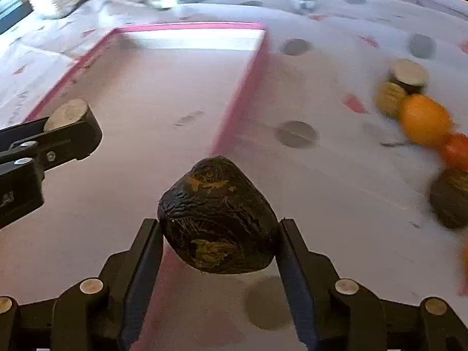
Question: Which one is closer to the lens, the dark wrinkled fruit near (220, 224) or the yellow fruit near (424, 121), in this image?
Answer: The dark wrinkled fruit.

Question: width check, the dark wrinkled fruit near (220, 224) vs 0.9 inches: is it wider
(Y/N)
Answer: Y.

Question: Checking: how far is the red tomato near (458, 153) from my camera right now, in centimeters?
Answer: Approximately 17.5 centimeters.

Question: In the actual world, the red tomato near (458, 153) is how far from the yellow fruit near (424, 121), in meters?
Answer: Approximately 0.036 meters.

